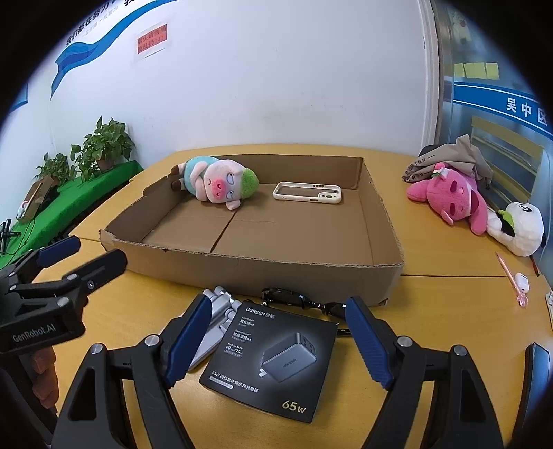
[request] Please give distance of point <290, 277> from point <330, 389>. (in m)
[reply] 0.124 meters
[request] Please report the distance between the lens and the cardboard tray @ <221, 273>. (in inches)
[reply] 9.2 inches
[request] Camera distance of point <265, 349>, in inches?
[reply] 6.6 inches
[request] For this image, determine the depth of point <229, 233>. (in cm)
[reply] 37.0 centimeters
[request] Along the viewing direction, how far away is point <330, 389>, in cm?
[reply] 16.4 centimeters
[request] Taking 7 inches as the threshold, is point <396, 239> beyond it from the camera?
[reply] yes
